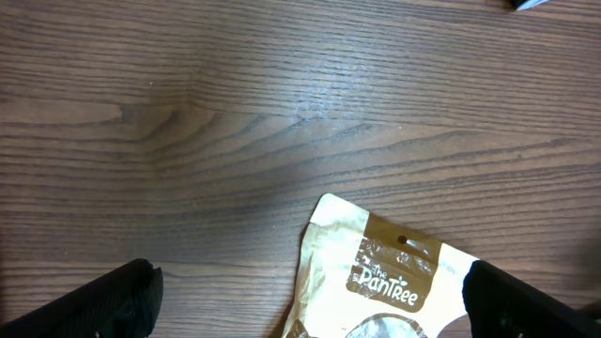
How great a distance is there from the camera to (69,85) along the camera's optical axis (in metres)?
0.210

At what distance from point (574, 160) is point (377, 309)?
0.732 ft

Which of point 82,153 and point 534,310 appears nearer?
point 534,310

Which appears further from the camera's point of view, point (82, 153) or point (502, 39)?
point (502, 39)

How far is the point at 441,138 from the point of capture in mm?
253

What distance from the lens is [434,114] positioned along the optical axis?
248 mm

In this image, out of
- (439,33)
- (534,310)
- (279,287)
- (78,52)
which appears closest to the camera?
(534,310)

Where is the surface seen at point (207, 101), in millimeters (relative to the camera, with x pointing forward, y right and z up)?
(224, -70, 50)

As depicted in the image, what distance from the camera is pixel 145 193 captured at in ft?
0.762

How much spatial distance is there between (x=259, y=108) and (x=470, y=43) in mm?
174

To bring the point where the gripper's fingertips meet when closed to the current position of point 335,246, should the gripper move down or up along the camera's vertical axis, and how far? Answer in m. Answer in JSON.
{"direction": "down", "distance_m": 0.027}

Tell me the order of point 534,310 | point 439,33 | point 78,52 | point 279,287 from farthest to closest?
point 279,287 → point 439,33 → point 78,52 → point 534,310

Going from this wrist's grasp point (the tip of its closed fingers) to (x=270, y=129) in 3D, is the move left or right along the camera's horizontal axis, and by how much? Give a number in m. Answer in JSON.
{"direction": "left", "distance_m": 0.023}

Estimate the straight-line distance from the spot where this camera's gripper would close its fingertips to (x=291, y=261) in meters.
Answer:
0.170

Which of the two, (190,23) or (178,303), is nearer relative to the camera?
(190,23)

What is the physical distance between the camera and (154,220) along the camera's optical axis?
0.237 metres

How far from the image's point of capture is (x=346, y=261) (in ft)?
0.787

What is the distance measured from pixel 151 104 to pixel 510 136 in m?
0.292

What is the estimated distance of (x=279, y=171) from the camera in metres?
0.242

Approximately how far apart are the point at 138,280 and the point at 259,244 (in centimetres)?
17.0

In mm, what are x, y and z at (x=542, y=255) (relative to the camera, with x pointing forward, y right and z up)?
(291, 232, -83)

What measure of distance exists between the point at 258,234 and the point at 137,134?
0.119m

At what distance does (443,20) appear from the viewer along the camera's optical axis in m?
0.233

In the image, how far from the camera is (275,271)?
259 mm

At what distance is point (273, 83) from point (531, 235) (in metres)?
0.274

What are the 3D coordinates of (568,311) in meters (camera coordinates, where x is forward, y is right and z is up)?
(0.064, 0.056, -0.030)

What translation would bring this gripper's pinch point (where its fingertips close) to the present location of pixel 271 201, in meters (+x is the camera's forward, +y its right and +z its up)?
(0.151, -0.023, 0.008)
